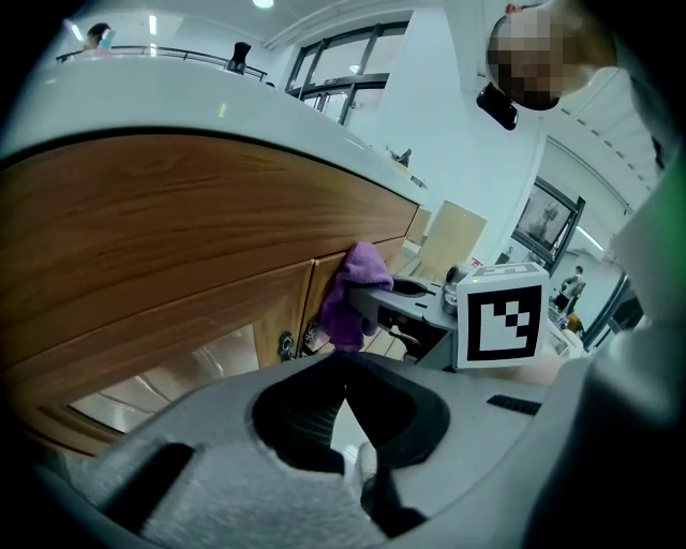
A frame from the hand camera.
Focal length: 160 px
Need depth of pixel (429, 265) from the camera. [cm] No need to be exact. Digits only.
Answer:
215
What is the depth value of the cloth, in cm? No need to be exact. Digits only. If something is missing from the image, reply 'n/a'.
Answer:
17
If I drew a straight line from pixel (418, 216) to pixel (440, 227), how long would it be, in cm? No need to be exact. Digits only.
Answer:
34
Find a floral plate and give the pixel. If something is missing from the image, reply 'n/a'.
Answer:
n/a
